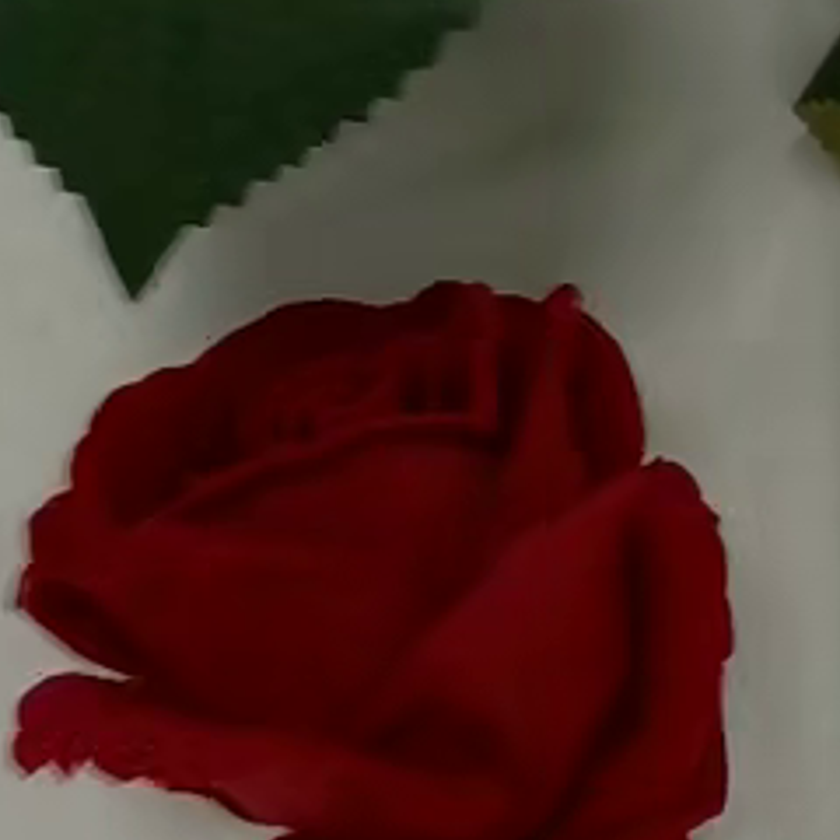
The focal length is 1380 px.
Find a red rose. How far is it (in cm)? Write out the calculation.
Pixel: (481, 694)
Edge pixels: (99, 663), (718, 691)
Span in the image = sqrt((718 - 99)^2 + (691 - 663)^2) = 620 px
Physical span: about 6.9 cm
Distance = focal length * physical span / span in the image = 1380 * 6.9 / 620 = 15.4 cm
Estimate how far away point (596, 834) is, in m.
0.151
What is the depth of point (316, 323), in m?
0.182
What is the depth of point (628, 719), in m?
0.155
